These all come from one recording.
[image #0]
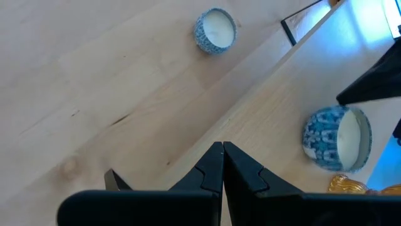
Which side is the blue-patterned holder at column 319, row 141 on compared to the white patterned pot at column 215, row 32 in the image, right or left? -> right
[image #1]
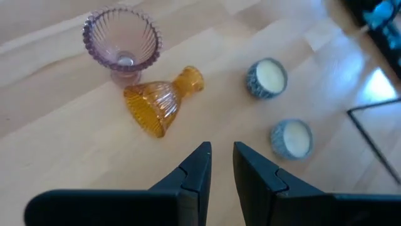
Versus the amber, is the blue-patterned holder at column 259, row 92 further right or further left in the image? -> right
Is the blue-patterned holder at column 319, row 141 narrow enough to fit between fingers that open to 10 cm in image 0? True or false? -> true
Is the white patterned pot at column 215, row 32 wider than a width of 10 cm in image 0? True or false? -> false
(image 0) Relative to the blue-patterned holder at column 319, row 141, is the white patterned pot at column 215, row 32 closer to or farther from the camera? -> farther
